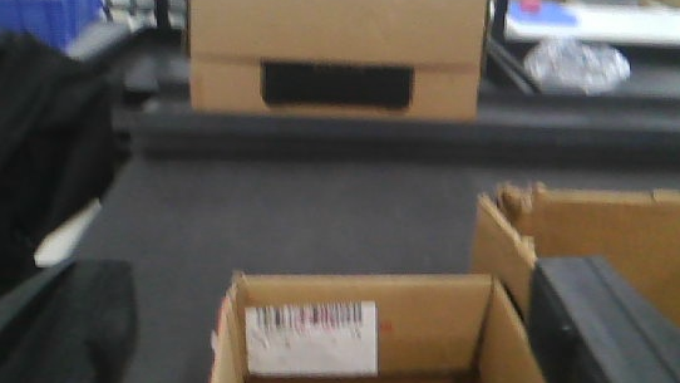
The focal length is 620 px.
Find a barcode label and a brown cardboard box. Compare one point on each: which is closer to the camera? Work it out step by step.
Barcode label: pixel (320, 340), depth ≈ 45.6 cm
Brown cardboard box: pixel (318, 30), depth ≈ 93.5 cm
Comparison: 45.6 < 93.5
Closer: barcode label
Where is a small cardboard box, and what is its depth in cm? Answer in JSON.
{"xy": [434, 350], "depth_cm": 47.4}
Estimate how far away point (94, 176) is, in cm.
101.5
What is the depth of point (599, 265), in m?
0.098
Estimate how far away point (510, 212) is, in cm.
54.5
